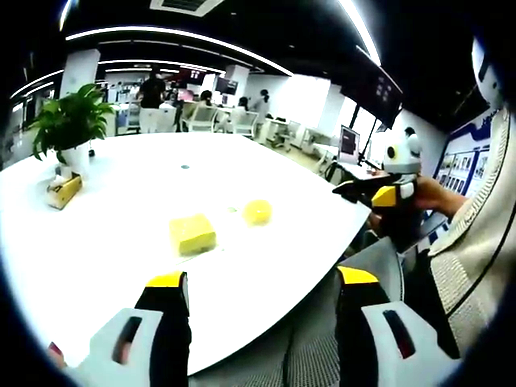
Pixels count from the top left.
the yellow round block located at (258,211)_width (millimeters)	85
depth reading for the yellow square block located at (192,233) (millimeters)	306
